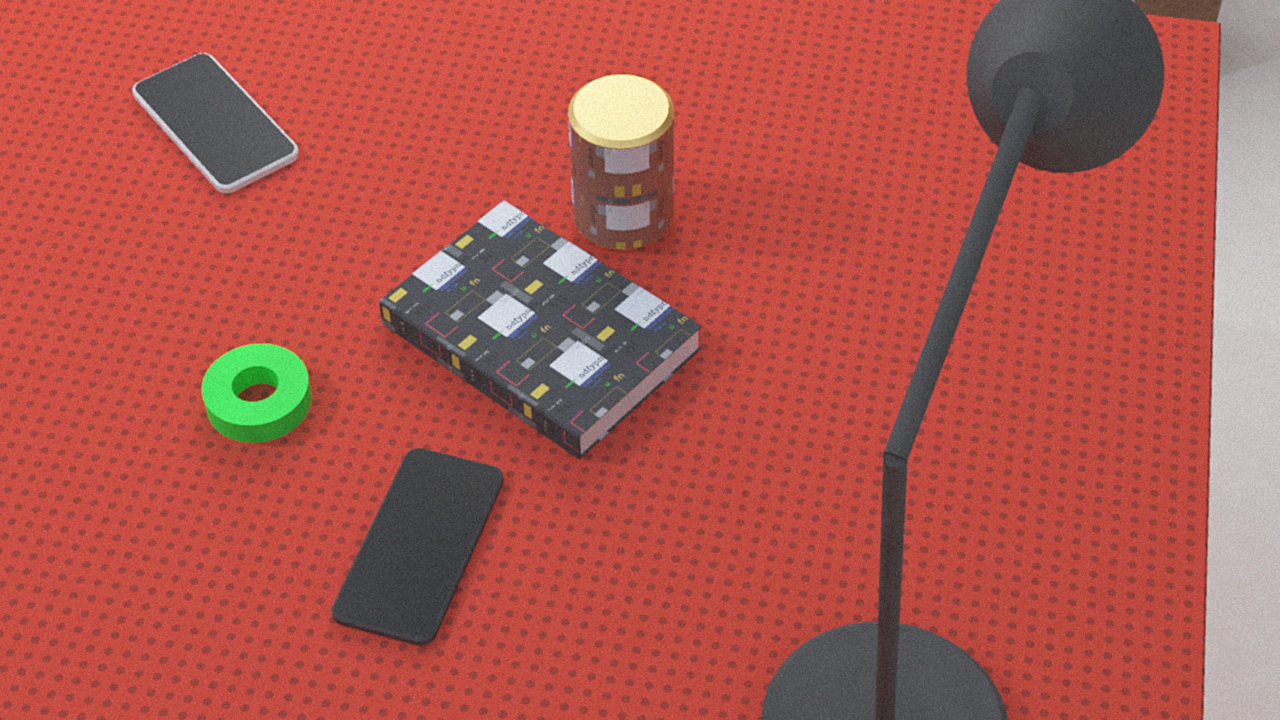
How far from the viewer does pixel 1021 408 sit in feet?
4.898

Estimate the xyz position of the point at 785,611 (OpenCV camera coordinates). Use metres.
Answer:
(0.092, 0.159, 1.388)

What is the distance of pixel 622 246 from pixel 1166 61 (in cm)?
47.0

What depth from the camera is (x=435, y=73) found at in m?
1.715

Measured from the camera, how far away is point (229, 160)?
5.388ft

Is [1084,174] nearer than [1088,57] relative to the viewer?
No

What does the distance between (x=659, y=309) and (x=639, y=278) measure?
2.32 inches

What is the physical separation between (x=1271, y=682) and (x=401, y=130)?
3.517 ft

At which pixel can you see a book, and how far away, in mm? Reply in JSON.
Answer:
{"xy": [541, 328], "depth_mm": 1510}

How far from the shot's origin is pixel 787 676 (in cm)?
133.6

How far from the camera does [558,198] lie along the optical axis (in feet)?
5.333

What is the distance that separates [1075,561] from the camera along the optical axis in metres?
1.411

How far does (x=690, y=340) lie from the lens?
4.964ft

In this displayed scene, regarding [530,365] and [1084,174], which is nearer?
[530,365]

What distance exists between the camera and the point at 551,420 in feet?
4.790

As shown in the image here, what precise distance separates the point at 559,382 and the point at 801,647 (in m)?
0.257

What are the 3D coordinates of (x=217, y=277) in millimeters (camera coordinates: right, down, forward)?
(-304, -59, 1577)

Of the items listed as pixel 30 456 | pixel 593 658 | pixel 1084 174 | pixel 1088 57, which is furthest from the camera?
pixel 1084 174
